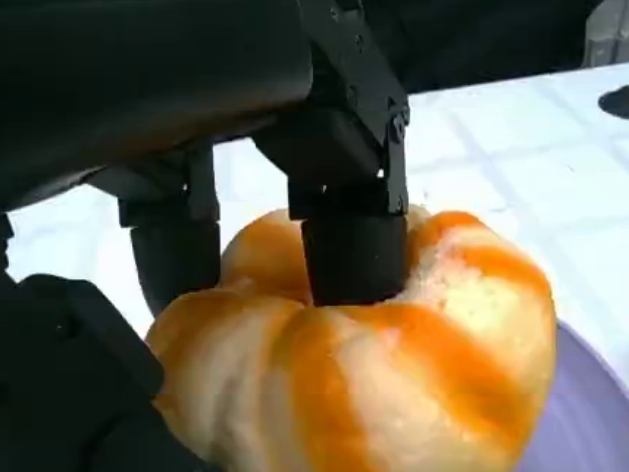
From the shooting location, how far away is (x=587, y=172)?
0.373 metres

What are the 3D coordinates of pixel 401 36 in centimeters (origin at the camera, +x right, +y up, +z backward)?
(9.5, 21.7, -63.2)

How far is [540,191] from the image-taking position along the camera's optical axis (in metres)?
0.360

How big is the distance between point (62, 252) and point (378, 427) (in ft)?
1.017

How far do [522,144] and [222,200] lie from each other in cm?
21.3

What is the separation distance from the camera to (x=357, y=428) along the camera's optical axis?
0.098 m

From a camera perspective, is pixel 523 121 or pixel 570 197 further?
pixel 523 121

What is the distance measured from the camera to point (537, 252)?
0.315 meters

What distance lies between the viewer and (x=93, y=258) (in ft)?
1.153

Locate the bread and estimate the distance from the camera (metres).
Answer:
[359, 416], 0.098 metres

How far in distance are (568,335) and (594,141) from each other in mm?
221

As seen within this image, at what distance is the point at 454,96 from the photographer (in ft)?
1.584

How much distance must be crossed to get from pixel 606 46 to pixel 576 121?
308 mm

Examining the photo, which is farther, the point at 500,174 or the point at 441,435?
the point at 500,174

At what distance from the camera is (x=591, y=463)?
20.4cm

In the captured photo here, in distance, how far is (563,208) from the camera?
0.345 meters

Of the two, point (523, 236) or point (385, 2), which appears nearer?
point (523, 236)

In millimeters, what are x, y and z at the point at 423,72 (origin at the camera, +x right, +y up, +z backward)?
(122, 182, -649)
